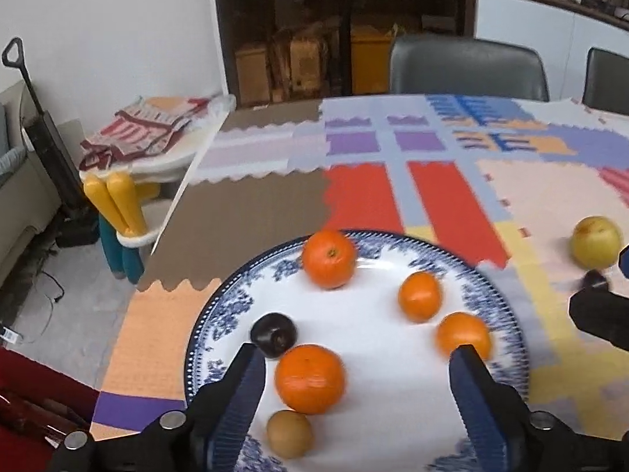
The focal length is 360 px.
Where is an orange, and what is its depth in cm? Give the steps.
Pixel: (311, 374)
Edges: (274, 379), (345, 379)
Size in pixels = 345 − 274 = 71 px
True size ≈ 3.7 cm
Depth = focal length × true size / size in pixels = 360 × 3.7 / 71 = 18.8 cm
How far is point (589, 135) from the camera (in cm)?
50.9
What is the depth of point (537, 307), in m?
0.25
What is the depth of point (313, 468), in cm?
16.4
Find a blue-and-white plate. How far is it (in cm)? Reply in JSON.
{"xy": [391, 455], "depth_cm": 17.1}
